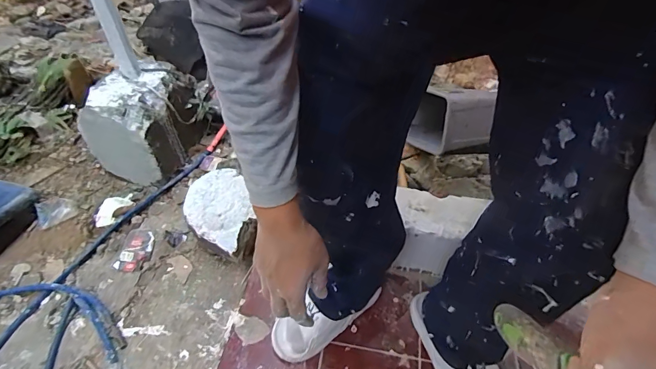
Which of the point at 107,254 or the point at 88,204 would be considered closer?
the point at 107,254

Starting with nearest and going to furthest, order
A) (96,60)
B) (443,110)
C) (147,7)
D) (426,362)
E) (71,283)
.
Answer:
(426,362)
(71,283)
(443,110)
(96,60)
(147,7)

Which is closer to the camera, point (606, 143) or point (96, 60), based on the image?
point (606, 143)

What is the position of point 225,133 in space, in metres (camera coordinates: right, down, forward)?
(-0.346, -0.173, 1.272)

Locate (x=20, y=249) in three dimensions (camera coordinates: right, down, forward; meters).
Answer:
(-0.818, 0.173, 0.999)

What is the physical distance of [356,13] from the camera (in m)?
0.375

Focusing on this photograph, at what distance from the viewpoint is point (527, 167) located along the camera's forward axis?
0.445 m

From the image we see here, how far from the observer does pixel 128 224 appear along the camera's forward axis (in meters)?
1.031

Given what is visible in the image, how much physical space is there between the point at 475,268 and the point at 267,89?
42.1 centimetres

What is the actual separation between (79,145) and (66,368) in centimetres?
72.9

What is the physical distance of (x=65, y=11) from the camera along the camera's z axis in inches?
74.83

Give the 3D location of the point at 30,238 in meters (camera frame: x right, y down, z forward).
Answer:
(-0.809, 0.147, 1.019)

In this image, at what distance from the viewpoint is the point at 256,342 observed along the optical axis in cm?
79.2

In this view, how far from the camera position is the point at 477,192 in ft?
3.514

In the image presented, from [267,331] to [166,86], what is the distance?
2.386 ft

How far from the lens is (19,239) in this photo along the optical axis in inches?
39.79

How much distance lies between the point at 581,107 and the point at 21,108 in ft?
5.229

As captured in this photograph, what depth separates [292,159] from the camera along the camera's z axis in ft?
1.212

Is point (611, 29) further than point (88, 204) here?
No

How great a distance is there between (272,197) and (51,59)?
5.635 feet

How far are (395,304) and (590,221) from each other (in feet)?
1.775

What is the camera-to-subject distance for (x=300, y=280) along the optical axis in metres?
0.402

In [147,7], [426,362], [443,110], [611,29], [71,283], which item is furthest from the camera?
[147,7]
